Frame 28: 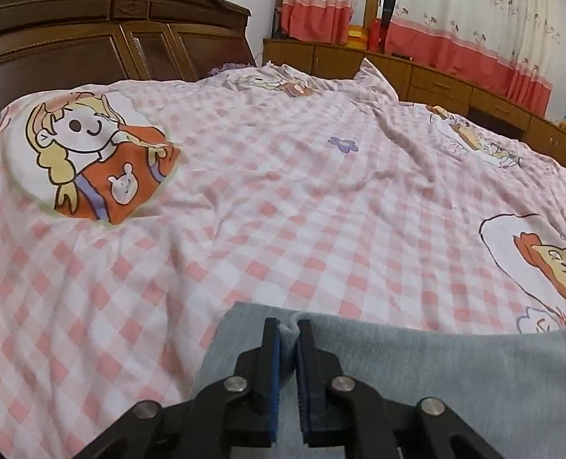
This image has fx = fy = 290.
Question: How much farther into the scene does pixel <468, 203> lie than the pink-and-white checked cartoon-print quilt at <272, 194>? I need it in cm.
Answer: Roughly 7.7 centimeters

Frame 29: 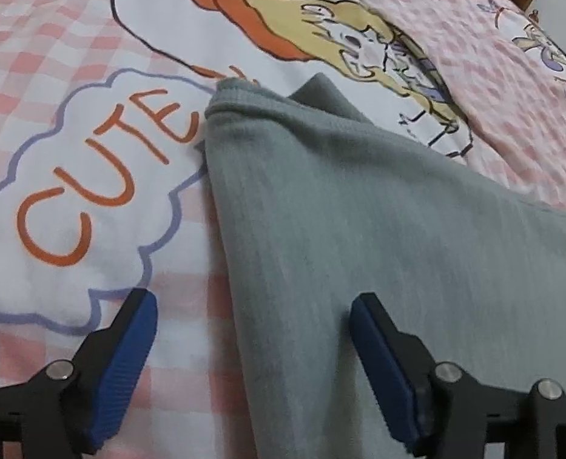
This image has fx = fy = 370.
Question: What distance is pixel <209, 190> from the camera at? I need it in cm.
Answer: Roughly 13.6 centimeters

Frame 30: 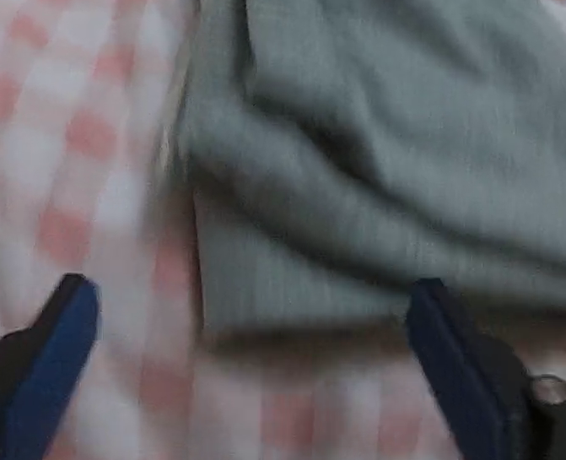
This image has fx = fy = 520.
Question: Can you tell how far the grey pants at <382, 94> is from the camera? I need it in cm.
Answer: Roughly 14.2 centimeters

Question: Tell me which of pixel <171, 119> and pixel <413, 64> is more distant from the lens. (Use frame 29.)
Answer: Pixel <413, 64>

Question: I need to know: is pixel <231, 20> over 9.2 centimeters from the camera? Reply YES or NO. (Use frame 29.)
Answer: YES

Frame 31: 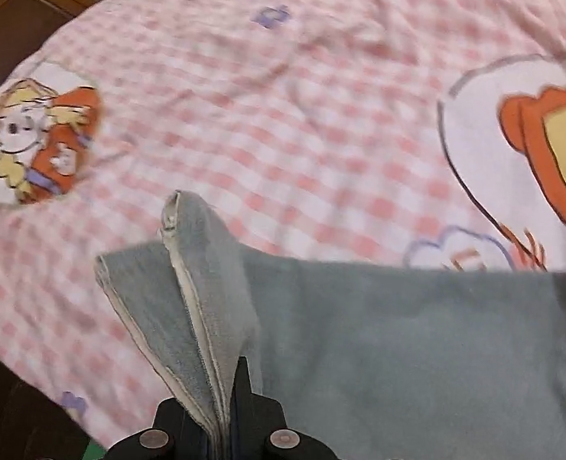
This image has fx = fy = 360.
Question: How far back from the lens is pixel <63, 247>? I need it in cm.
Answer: Roughly 36.1 centimeters

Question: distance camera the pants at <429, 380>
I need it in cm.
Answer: Roughly 19.4 centimeters

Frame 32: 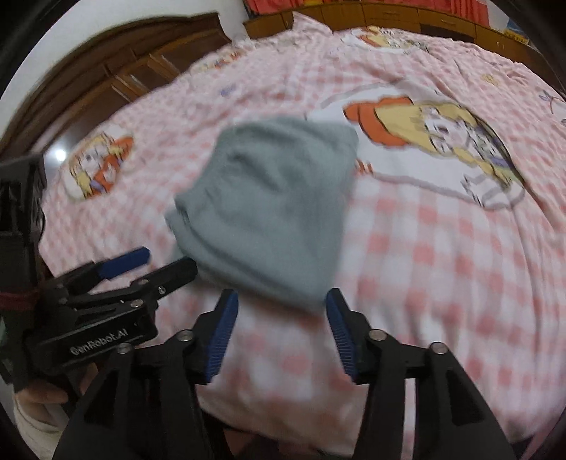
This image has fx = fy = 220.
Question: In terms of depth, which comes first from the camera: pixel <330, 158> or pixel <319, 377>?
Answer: Pixel <319, 377>

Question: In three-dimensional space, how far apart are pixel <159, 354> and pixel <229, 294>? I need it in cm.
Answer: Roughly 5.3 centimeters

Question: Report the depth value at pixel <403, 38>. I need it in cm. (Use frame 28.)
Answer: Roughly 187.6 centimeters

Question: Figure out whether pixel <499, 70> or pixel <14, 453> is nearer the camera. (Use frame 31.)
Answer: Pixel <499, 70>

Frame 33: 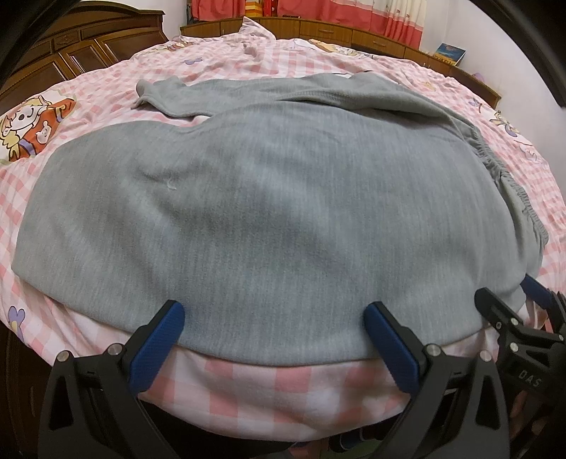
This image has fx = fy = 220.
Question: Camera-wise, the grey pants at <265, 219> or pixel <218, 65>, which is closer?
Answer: The grey pants at <265, 219>

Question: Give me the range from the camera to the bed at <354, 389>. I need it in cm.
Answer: Roughly 8.8 centimeters

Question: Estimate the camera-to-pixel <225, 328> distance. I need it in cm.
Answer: Roughly 9.6 centimeters

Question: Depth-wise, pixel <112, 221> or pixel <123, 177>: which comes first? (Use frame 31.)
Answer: Pixel <112, 221>

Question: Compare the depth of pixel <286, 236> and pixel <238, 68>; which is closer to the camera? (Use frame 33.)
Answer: Pixel <286, 236>

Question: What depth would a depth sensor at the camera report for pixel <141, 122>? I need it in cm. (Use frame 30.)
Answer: Roughly 16.2 centimeters

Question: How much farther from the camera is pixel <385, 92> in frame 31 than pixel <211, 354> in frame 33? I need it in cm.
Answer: 25.0 centimeters

